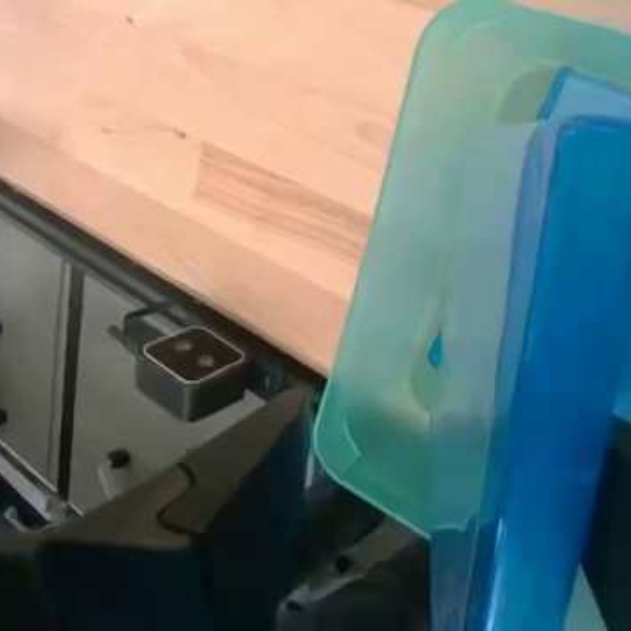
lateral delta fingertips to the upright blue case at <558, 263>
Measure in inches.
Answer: 0.5 right
